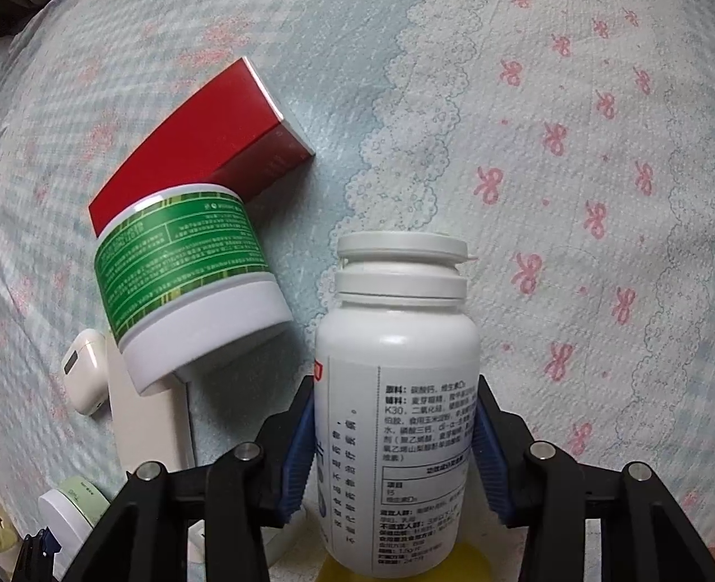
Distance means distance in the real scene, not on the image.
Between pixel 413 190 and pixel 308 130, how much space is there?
5.7 centimetres

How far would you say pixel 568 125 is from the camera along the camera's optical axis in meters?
0.118

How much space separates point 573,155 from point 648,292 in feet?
0.227

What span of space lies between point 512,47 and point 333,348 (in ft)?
0.520

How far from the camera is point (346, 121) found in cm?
14.1

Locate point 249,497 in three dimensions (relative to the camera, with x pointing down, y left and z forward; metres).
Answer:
(0.046, 0.025, 0.065)

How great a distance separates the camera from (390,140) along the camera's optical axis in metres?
0.136

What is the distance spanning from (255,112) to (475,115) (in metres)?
0.090

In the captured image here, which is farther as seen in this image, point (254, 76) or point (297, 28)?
point (297, 28)

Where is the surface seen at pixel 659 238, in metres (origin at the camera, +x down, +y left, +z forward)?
(-0.025, -0.133, 0.108)

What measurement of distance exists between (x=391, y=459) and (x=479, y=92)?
0.482 feet

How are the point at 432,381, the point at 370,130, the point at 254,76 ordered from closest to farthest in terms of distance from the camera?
the point at 432,381
the point at 254,76
the point at 370,130

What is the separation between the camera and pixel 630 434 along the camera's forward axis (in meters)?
0.110

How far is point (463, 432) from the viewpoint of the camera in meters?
0.087

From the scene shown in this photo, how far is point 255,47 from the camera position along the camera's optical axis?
150 mm

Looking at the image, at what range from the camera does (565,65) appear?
117mm

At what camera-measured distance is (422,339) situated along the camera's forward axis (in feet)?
0.271

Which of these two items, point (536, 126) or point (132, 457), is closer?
point (536, 126)

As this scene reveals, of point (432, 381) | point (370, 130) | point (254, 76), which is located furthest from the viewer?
point (370, 130)

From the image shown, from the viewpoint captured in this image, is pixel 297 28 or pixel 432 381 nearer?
pixel 432 381

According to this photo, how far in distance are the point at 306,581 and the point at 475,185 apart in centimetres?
22.7

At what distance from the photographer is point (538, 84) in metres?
0.121

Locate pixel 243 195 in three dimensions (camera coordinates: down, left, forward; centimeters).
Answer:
(-4.2, 5.1, 14.3)
